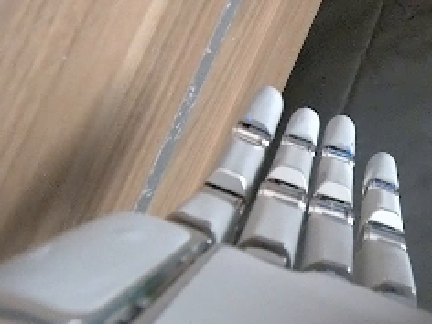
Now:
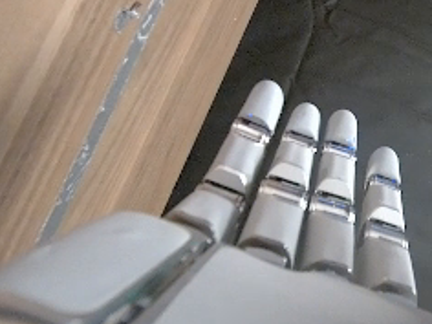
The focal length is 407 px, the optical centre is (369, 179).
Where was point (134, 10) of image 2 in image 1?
out of view
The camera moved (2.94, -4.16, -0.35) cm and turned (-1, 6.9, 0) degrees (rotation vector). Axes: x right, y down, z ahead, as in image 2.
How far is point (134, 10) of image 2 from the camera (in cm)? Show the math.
In image 1: out of view, so can't triangulate
Estimated depth ≈ 24.2 cm
